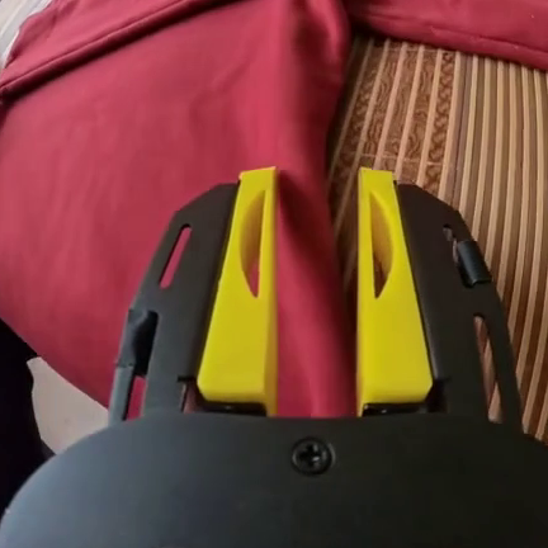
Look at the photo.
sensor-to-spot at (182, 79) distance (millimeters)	238
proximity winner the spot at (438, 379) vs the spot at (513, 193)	spot at (438, 379)
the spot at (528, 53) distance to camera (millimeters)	154
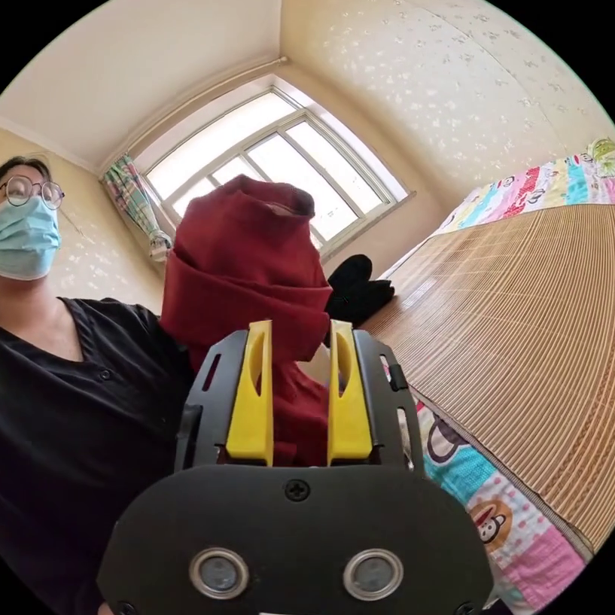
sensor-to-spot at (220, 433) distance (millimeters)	58
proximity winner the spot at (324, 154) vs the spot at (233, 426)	spot at (233, 426)
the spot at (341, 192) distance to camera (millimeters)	1830
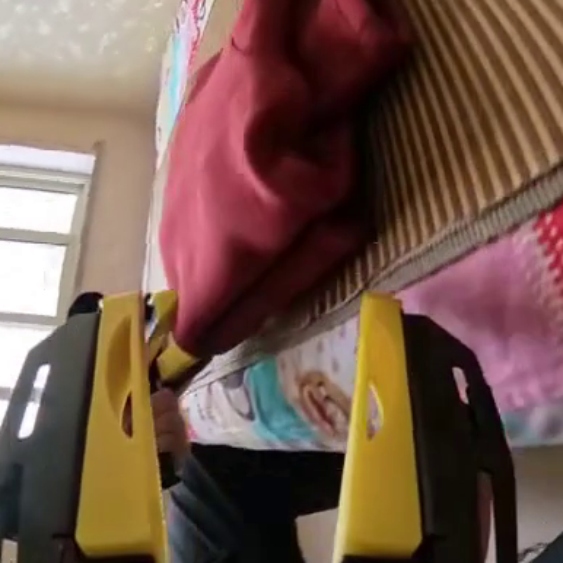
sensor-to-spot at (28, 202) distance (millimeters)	1962
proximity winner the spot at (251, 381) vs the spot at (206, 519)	spot at (251, 381)
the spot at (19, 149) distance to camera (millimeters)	1825
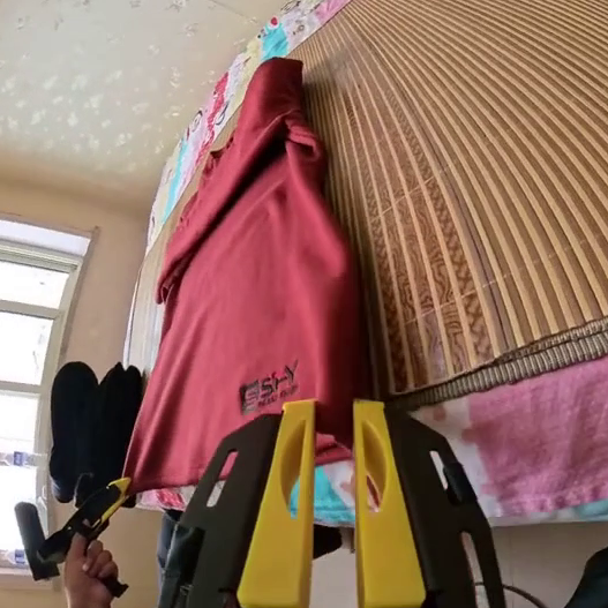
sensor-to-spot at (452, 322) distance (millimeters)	172
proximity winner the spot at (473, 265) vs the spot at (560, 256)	spot at (560, 256)
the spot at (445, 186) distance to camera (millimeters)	209
